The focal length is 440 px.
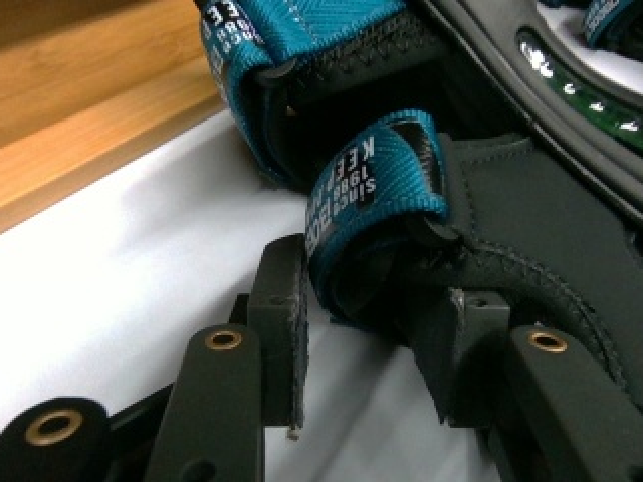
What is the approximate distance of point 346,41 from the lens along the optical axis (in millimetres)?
106

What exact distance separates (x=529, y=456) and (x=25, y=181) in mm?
139

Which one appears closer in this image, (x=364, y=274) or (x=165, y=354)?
(x=364, y=274)

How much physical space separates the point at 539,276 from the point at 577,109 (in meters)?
0.05

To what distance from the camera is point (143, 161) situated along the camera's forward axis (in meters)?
0.15

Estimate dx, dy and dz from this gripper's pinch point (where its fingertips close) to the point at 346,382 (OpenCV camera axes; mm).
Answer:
(-2, 31, 6)

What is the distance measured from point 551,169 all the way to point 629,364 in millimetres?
37

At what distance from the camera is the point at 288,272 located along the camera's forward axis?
8.4 cm

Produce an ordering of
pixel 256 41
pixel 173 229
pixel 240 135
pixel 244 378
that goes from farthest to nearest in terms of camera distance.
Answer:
pixel 240 135, pixel 173 229, pixel 256 41, pixel 244 378

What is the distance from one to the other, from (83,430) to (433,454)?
0.296 ft

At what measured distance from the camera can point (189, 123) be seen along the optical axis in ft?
0.52

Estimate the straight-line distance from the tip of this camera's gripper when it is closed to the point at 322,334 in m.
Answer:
0.03

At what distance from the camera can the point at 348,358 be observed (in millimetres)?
124

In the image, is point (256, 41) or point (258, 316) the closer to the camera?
point (258, 316)

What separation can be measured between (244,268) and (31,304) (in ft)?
0.19

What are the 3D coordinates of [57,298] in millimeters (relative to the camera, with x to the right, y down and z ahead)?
(-72, 16, 117)

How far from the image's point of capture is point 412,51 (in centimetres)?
10.5

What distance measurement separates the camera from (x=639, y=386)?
6.8cm

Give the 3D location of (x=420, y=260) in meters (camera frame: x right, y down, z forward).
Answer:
(0.017, 0.003, 0.076)

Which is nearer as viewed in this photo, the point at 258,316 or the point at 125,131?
the point at 258,316

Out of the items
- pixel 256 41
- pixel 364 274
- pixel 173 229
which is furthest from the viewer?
pixel 173 229

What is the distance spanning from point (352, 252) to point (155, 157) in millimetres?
102

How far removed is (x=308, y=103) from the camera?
0.11 metres

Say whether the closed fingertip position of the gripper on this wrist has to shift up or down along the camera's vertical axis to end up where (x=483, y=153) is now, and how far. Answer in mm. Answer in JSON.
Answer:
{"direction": "up", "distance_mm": 24}

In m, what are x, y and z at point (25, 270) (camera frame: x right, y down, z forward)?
(-0.082, 0.008, 0.120)

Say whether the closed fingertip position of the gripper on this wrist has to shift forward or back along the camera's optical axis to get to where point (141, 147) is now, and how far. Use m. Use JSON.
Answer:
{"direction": "forward", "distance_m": 0.033}

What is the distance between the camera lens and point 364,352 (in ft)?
0.41
